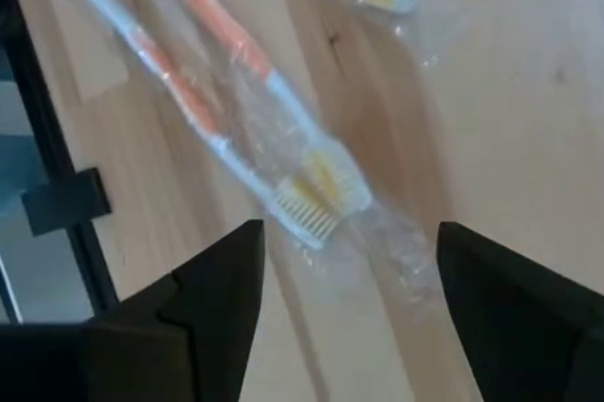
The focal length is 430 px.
Tell me the gap between the fingertips and the toothbrush at (x=298, y=208).
a. 7.5 centimeters
b. 3.6 centimeters
a
